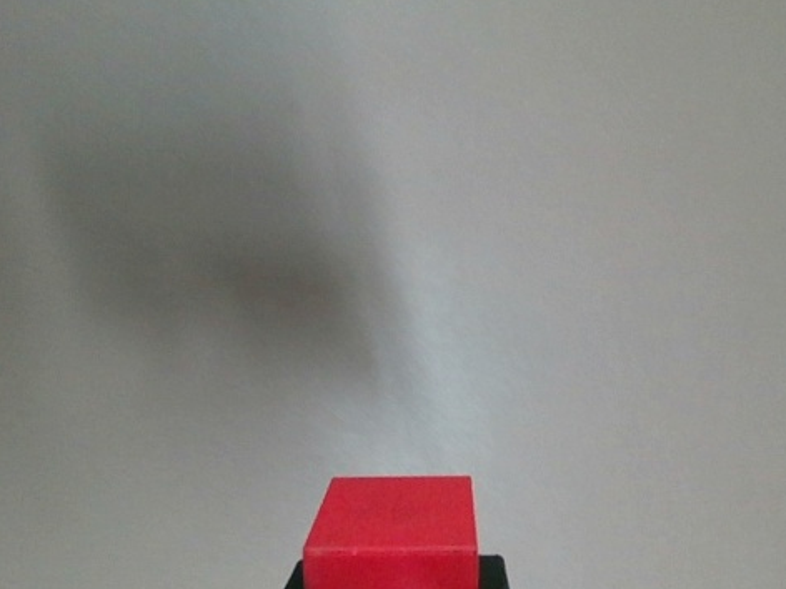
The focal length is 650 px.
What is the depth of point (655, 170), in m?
0.316
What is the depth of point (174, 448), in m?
0.297
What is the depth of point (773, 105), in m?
0.321
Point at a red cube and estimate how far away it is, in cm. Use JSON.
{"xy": [392, 549], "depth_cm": 12.5}
